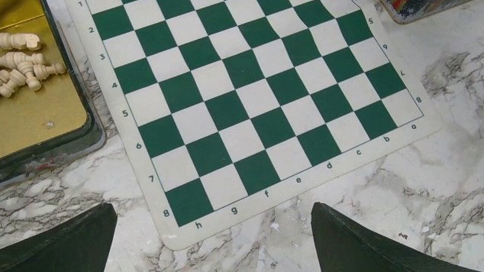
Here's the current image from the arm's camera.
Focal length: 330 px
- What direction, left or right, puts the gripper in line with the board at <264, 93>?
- Right
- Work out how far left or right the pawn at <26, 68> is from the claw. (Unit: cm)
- Left: 19.3 cm
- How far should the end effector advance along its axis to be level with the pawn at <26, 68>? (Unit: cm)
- About 20.8 cm
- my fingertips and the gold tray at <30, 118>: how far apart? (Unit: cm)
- About 27.3 cm
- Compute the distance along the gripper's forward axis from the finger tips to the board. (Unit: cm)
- About 21.3 cm
